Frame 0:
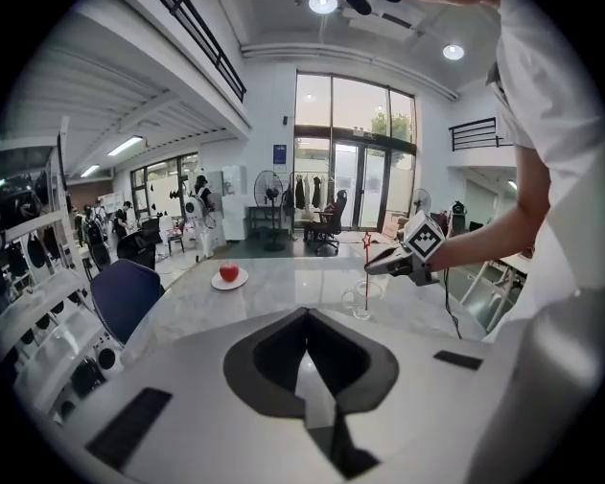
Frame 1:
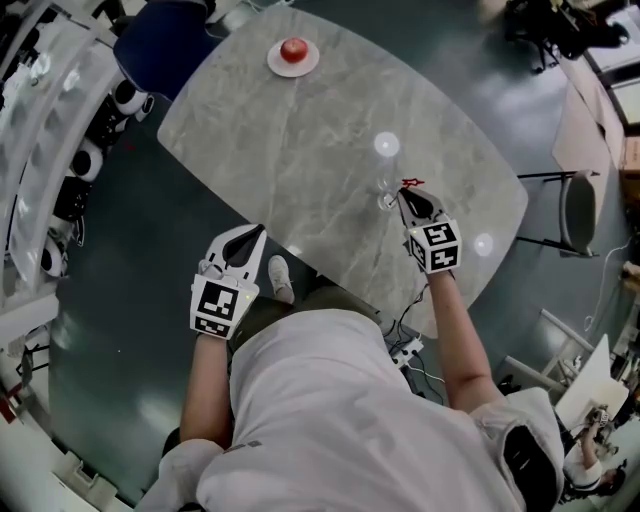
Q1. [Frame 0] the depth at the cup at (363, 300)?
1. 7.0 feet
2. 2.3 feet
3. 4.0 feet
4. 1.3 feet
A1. 4

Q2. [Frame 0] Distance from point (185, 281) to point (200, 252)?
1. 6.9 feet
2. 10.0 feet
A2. 2

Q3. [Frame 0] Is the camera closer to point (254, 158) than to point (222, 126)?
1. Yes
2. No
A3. 2

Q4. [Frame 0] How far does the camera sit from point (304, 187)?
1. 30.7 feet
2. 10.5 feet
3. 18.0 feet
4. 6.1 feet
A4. 2

